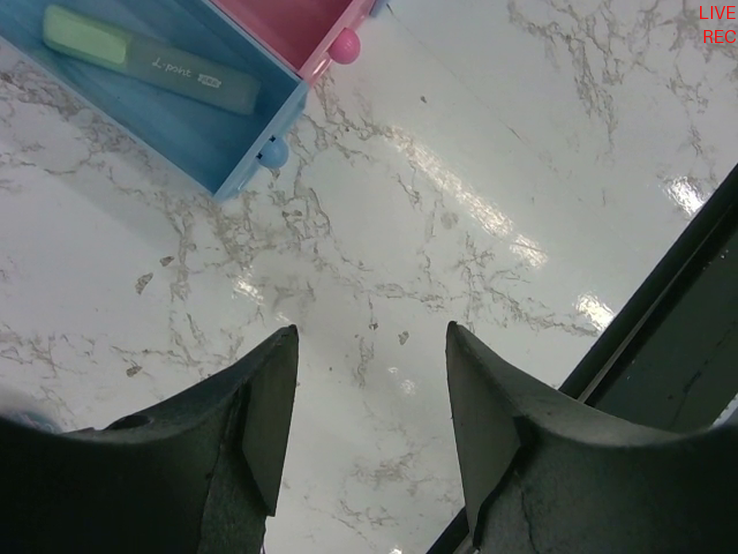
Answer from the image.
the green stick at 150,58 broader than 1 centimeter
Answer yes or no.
Yes
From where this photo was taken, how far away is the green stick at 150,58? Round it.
The green stick at 150,58 lies at roughly 26 centimeters from the camera.
